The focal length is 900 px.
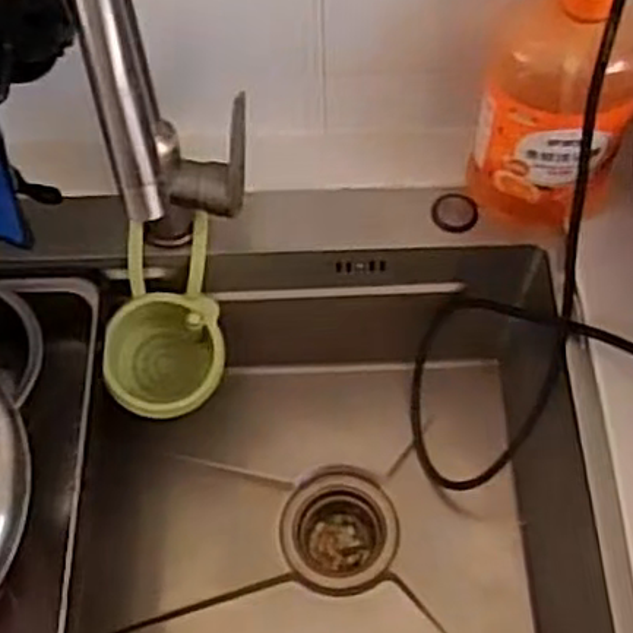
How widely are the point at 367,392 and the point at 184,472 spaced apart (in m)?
0.220

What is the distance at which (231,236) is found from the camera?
896 millimetres

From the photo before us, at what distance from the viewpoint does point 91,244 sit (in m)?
0.767

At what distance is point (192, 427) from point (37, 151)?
376mm

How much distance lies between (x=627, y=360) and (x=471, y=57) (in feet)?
0.870

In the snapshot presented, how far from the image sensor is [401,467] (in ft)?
2.969

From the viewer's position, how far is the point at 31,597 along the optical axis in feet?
2.499

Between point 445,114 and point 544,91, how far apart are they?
3.72 inches

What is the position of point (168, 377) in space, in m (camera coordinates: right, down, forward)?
(-0.133, 0.055, 0.821)

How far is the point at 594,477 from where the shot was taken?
66.3cm

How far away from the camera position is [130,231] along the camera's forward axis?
76.3 cm

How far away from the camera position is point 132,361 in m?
0.827

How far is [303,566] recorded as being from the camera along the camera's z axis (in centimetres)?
84.8

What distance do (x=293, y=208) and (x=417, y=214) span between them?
127mm

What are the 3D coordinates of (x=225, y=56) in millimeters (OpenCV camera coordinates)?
(-75, -217, 752)

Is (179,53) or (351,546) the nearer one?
(179,53)

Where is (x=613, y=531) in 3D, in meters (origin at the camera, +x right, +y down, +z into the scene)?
(0.214, 0.154, 0.644)

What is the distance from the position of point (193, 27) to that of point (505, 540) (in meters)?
0.531

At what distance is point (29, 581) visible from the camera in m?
0.767
